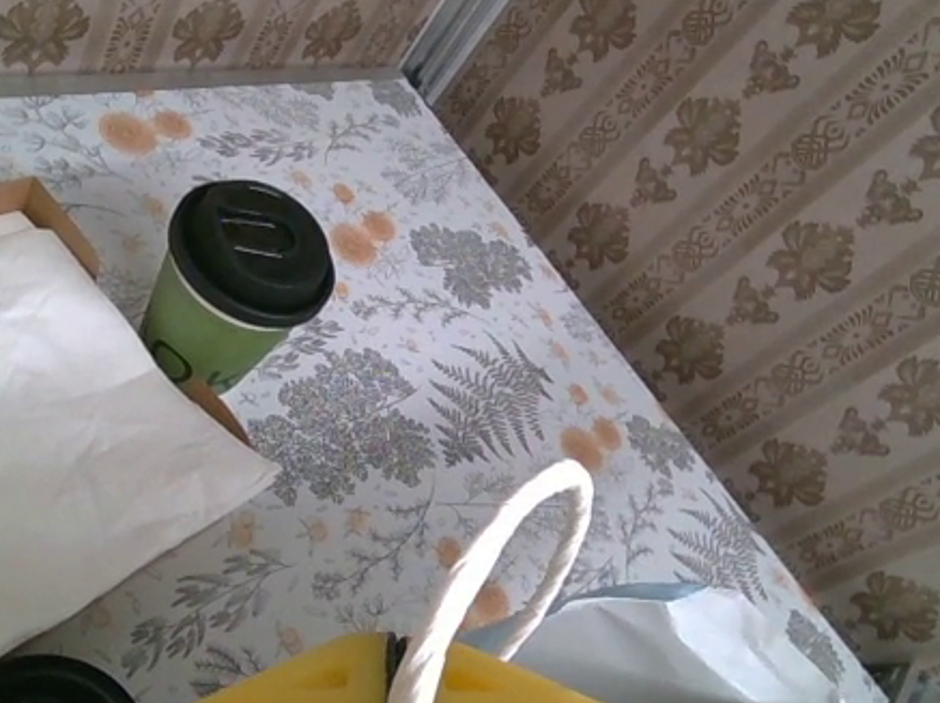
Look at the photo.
**Question:** gripper aperture needed for the black lid at 250,250? Round it. Answer in a sentence.
**Answer:** I'd put it at 0.09 m.

**Question:** What depth would a depth sensor at the camera report for the white bag handle at 411,693? Round it. Answer in a sentence.
**Answer:** The depth is 0.07 m.

**Question:** what is distance between the white bag handle at 411,693 and the black lid at 250,250
Round it. Tell me briefly.
**Answer:** Just about 0.35 m.

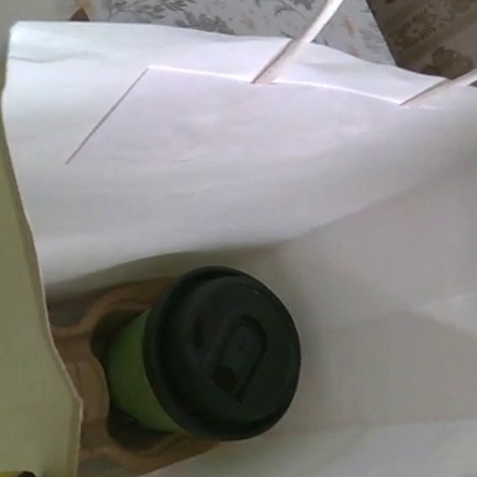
**Question:** What depth would a depth sensor at the camera report for the black lid at 220,336? Round it. Answer in a sentence.
**Answer:** The depth is 0.27 m.

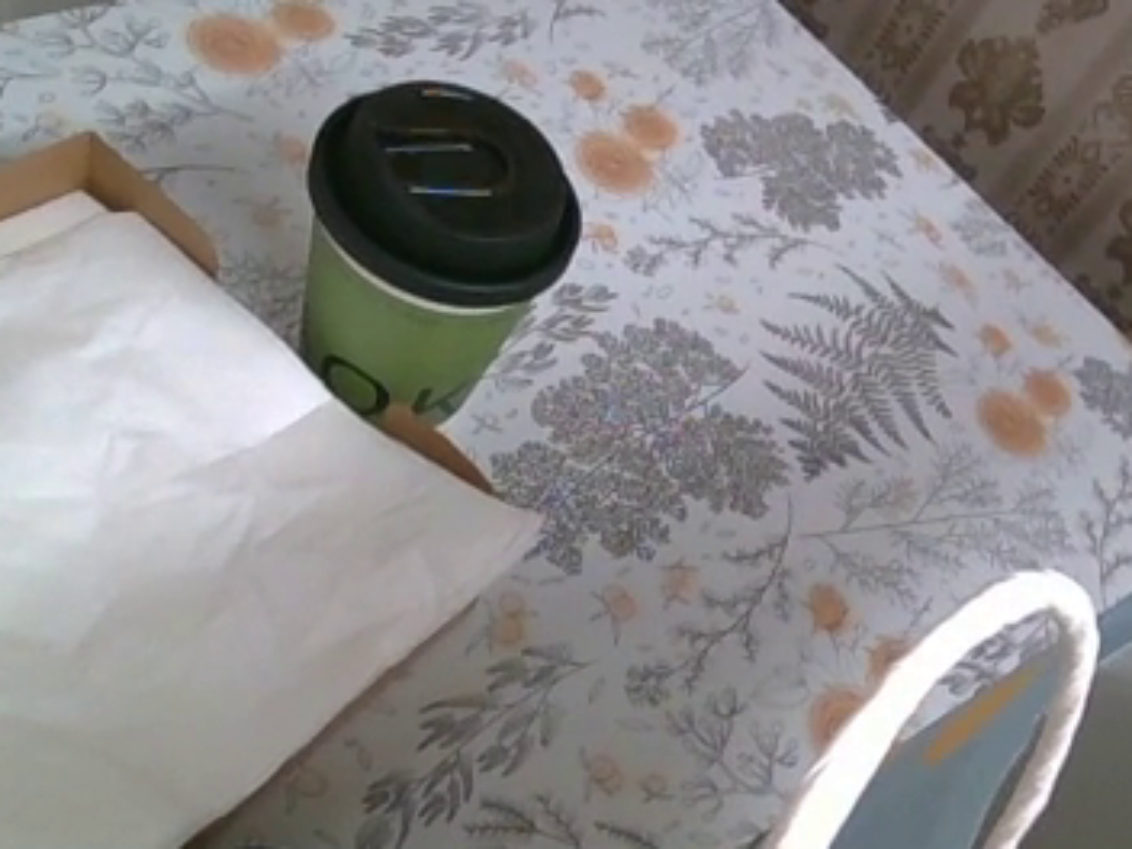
**Question:** What depth would a depth sensor at the camera report for the black lid at 438,184? Round it. Answer in a sentence.
**Answer:** The depth is 0.39 m.

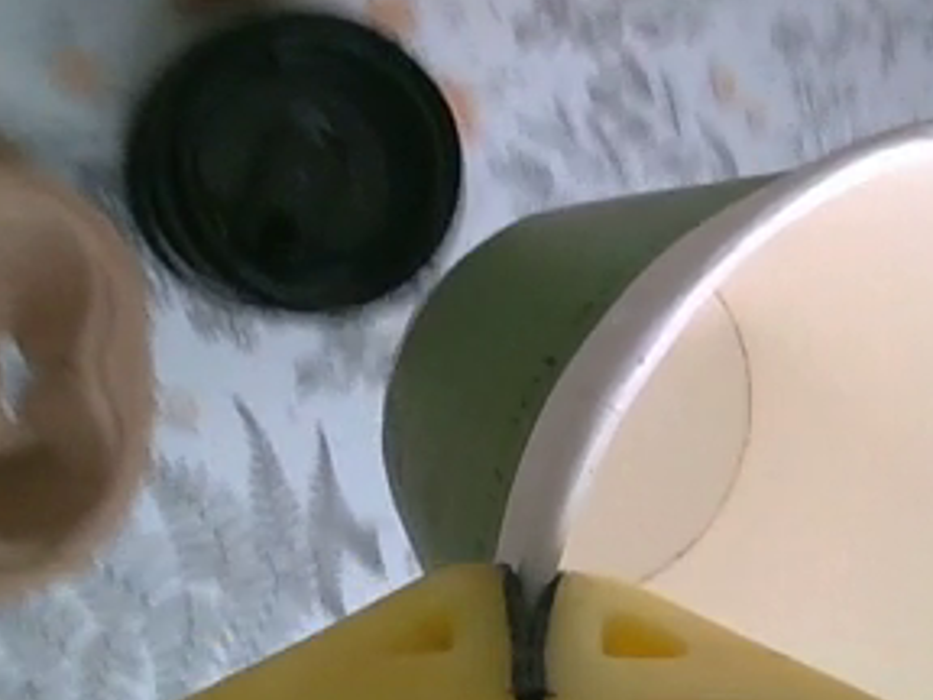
**Question:** What depth would a depth sensor at the camera report for the black lid at 293,157? Round it. Answer in a sentence.
**Answer:** The depth is 0.37 m.

